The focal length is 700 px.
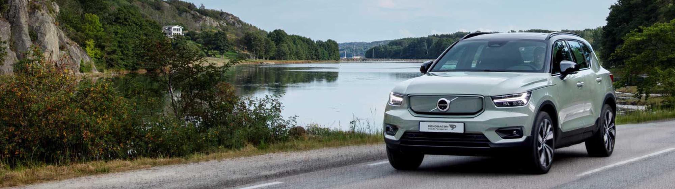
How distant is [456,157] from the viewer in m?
10.4

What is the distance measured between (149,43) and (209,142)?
718 cm

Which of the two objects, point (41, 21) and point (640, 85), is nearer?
point (640, 85)

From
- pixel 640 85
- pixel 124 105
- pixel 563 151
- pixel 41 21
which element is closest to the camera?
pixel 563 151

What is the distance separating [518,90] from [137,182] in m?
4.47

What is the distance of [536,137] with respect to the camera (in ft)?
25.9

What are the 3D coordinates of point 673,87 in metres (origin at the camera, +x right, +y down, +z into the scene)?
(14.69, -0.30, 30.36)

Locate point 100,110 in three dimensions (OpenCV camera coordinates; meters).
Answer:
(-4.52, 0.31, 13.26)

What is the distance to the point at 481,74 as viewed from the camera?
8641 millimetres

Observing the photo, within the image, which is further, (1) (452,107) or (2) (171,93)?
(2) (171,93)

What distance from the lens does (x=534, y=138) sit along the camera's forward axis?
308 inches

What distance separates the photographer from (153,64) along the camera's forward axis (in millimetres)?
20609

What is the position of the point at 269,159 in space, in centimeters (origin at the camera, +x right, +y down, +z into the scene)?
(-98, 95, 1006)

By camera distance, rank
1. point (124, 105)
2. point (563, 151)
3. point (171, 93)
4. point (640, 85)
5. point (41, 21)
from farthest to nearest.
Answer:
1. point (41, 21)
2. point (640, 85)
3. point (171, 93)
4. point (124, 105)
5. point (563, 151)

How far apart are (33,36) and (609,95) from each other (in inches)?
2921

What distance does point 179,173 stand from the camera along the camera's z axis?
8.64m

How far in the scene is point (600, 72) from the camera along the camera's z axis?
10.4m

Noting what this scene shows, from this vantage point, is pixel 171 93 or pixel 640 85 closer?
pixel 171 93

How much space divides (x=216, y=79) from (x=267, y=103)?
7.32 ft

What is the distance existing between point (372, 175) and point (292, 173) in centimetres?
110

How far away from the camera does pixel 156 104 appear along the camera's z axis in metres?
19.1

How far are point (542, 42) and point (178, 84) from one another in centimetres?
1361

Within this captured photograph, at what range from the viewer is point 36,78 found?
42.2 ft
